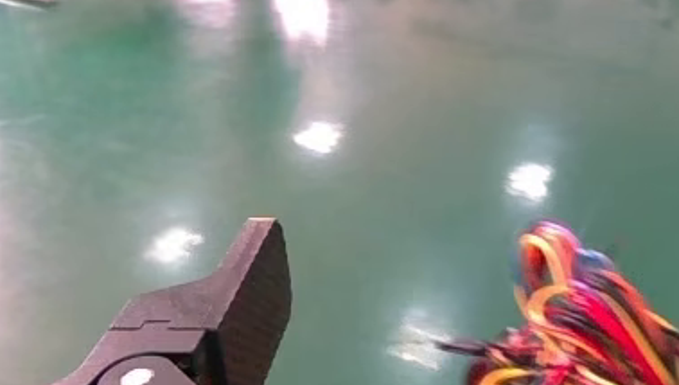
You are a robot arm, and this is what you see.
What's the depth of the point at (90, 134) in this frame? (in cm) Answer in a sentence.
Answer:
The range from the camera to the point at (90, 134) is 265.7 centimeters.
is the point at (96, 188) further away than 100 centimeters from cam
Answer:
yes
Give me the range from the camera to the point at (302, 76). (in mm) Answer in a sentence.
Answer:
The depth of the point at (302, 76) is 2947 millimeters.
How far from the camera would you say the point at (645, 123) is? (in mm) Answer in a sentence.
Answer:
The distance between the lens and the point at (645, 123) is 2587 millimeters.
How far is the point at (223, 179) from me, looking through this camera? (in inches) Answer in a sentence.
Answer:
The camera is separated from the point at (223, 179) by 94.0 inches.
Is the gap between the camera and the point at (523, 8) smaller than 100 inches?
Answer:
no
